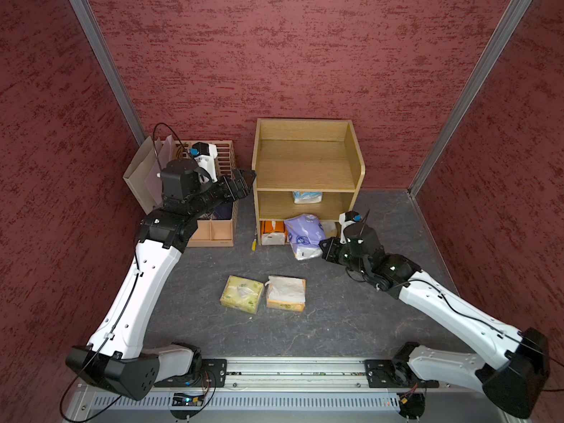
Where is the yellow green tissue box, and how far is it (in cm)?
(236, 291), 85.6 cm
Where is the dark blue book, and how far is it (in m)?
(226, 214), 1.041 m
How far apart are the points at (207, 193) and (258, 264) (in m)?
0.497
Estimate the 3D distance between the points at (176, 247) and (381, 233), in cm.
87.1
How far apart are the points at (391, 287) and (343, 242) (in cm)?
18.0
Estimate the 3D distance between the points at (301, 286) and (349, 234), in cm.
36.1
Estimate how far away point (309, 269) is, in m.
0.975
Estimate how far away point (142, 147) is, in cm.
94.2
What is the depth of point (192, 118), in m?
0.990
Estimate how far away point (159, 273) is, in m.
0.439
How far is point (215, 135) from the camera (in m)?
1.042
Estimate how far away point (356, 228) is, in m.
0.595
